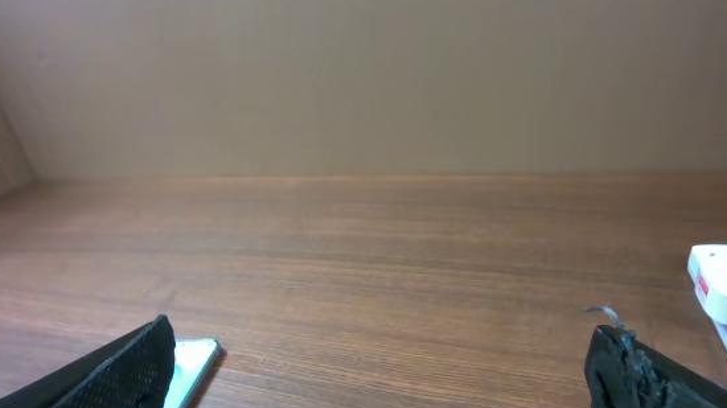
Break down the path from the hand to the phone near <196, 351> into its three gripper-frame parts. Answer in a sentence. Expressed in the hand's own frame, the displacement to the phone near <196, 351> is 0.157 metres left, 0.202 metres down and 0.194 metres forward.
